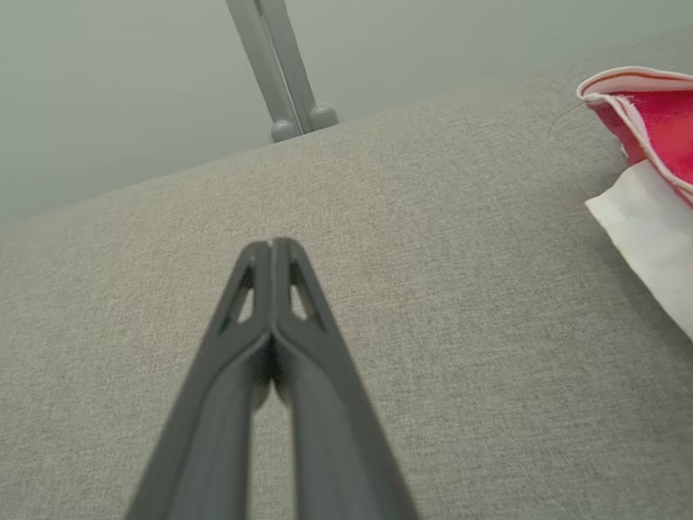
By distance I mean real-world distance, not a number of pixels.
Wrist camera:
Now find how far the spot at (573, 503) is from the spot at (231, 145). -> 0.603 metres
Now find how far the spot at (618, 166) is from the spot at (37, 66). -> 0.640 metres
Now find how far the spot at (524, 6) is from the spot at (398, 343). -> 0.544 metres
